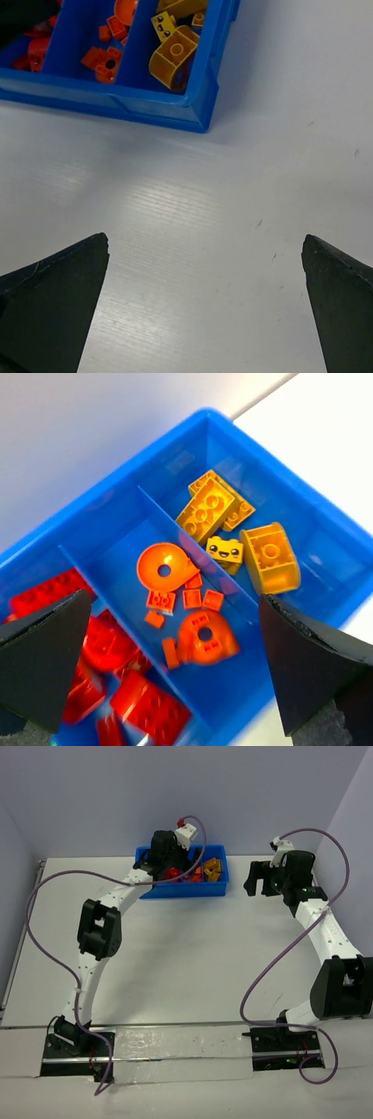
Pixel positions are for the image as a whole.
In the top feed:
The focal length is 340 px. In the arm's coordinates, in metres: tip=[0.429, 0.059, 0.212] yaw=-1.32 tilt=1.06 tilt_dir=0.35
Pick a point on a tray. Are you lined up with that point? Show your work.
Tray: pixel (105, 97)
Going straight down, the gripper lands at: (247, 252)
Gap right in the picture ≈ -0.127 m
Gap up in the picture ≈ 0.147 m
Picture right, in the arm's axes = (cos(yaw), sin(yaw)) = (cos(-1.32), sin(-1.32)) = (0.248, -0.969)
Picture up, in the arm's axes = (-sin(yaw), cos(yaw)) = (0.969, 0.248)
Move = gap right × picture right + gap up × picture up = -0.127 × (0.248, -0.969) + 0.147 × (0.969, 0.248) = (0.111, 0.160) m
Goal = tip + move = (0.429, 0.059) + (0.111, 0.160) = (0.540, 0.219) m
Distance to move = √(0.111² + 0.160²) = 0.195 m
Lined up (within 0.02 m)? 0.195 ≥ 0.02, so no
